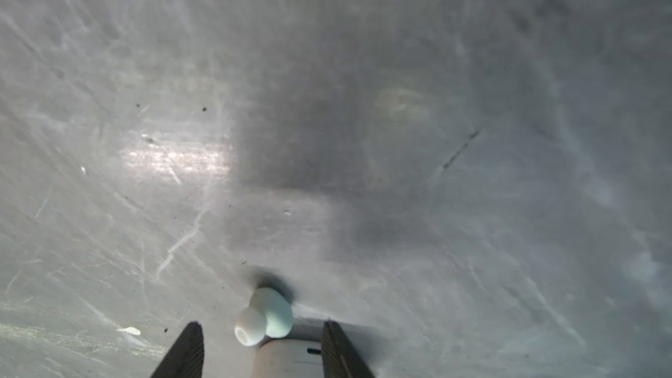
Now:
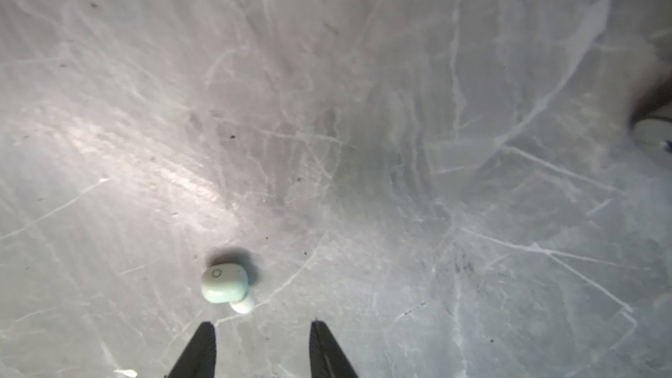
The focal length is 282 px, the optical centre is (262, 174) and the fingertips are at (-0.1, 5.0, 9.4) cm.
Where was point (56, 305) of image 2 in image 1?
[23, 269]
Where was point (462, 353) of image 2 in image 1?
[629, 226]
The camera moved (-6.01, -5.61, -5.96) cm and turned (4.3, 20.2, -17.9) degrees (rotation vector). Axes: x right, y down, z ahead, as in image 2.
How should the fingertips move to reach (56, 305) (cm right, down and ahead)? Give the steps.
Match in image 1: (23, 269)
Lens distortion: small
With the camera's turn undone = (23, 269) rotated by (-4.3, -20.2, 17.9) degrees = (-289, 207)
Shift in x = -289 - 56 = -345 px
Pixels from centre = -289 - 262 = -551 px
Depth = (focal length · move right - pixels from centre · move ahead) / shift = (282 · (-6.01) - (-551) · (-5.96)) / (-345) = (-1694.82 - 3283.96) / (-345) = -4978.78 / (-345) = 14.4 cm
Right of the camera ≈ -10.5 cm
Down from the camera ≈ 6.2 cm
From the fingertips = (right, down, depth) - fingertips = (-10.5, 6.2, 14.4) - (-0.1, 5.0, 9.4) = (-10.4, 1.2, 5.0) cm
Between the fingers? no
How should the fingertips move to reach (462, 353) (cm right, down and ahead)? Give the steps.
Match in image 1: (629, 226)
Lens distortion: small, but non-square pixels can throw off triangulation
Depth by eye ≈ 17.7 cm
Right of the camera ≈ 12.6 cm
Down from the camera ≈ 10.5 cm
From the fingertips = (right, down, depth) - fingertips = (12.6, 10.5, 17.7) - (-0.1, 5.0, 9.4) = (12.7, 5.5, 8.3) cm
Between the fingers? no
